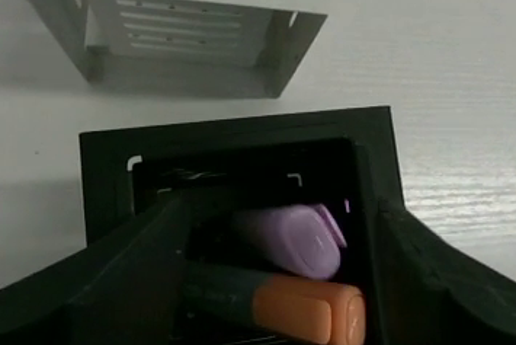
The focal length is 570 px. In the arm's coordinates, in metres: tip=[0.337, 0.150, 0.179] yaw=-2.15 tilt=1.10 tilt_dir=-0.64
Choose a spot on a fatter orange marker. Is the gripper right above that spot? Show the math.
Fatter orange marker: pixel (300, 312)
Spot straight below the gripper: (264, 230)
Offset right in the image ≈ 0.012 m
Offset up in the image ≈ -0.028 m
Image right, in the arm's axes = (cos(yaw), sin(yaw)) = (cos(-2.15), sin(-2.15)) = (-0.547, -0.837)
Image up, in the arm's axes = (-sin(yaw), cos(yaw)) = (0.837, -0.547)
Move = offset right × image right + offset up × image up = 0.012 × (-0.547, -0.837) + (-0.028) × (0.837, -0.547) = (-0.030, 0.005) m
New position = tip + move = (0.337, 0.150) + (-0.030, 0.005) = (0.307, 0.155) m
Length of the move = √((-0.030)² + 0.005²) = 0.030 m
Lined up (within 0.02 m)? 0.030 ≥ 0.02, so no
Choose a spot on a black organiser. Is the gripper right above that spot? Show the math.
Black organiser: pixel (239, 140)
Spot straight below the gripper: (264, 230)
Offset right in the image ≈ -0.010 m
Offset up in the image ≈ 0.028 m
Image right, in the arm's axes = (cos(yaw), sin(yaw)) = (cos(-2.15), sin(-2.15)) = (-0.547, -0.837)
Image up, in the arm's axes = (-sin(yaw), cos(yaw)) = (0.837, -0.547)
Move = offset right × image right + offset up × image up = -0.010 × (-0.547, -0.837) + 0.028 × (0.837, -0.547) = (0.029, -0.007) m
New position = tip + move = (0.337, 0.150) + (0.029, -0.007) = (0.366, 0.143) m
Length of the move = √(0.029² + (-0.007)²) = 0.030 m
Lined up (within 0.02 m)? 0.030 ≥ 0.02, so no
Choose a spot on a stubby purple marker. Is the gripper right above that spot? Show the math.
Stubby purple marker: pixel (294, 239)
Spot straight below the gripper: (264, 230)
Offset right in the image ≈ 0.009 m
Offset up in the image ≈ -0.003 m
Image right, in the arm's axes = (cos(yaw), sin(yaw)) = (cos(-2.15), sin(-2.15)) = (-0.547, -0.837)
Image up, in the arm's axes = (-sin(yaw), cos(yaw)) = (0.837, -0.547)
Move = offset right × image right + offset up × image up = 0.009 × (-0.547, -0.837) + (-0.003) × (0.837, -0.547) = (-0.007, -0.006) m
New position = tip + move = (0.337, 0.150) + (-0.007, -0.006) = (0.330, 0.144) m
Length of the move = √((-0.007)² + (-0.006)²) = 0.009 m
Lined up (within 0.02 m)? 0.009 < 0.02, so yes
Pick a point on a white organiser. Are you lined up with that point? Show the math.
White organiser: pixel (180, 26)
Spot straight below the gripper: (264, 230)
Offset right in the image ≈ -0.036 m
Offset up in the image ≈ 0.089 m
Image right, in the arm's axes = (cos(yaw), sin(yaw)) = (cos(-2.15), sin(-2.15)) = (-0.547, -0.837)
Image up, in the arm's axes = (-sin(yaw), cos(yaw)) = (0.837, -0.547)
Move = offset right × image right + offset up × image up = -0.036 × (-0.547, -0.837) + 0.089 × (0.837, -0.547) = (0.094, -0.019) m
New position = tip + move = (0.337, 0.150) + (0.094, -0.019) = (0.431, 0.131) m
Length of the move = √(0.094² + (-0.019)²) = 0.096 m
Lined up (within 0.02 m)? 0.096 ≥ 0.02, so no
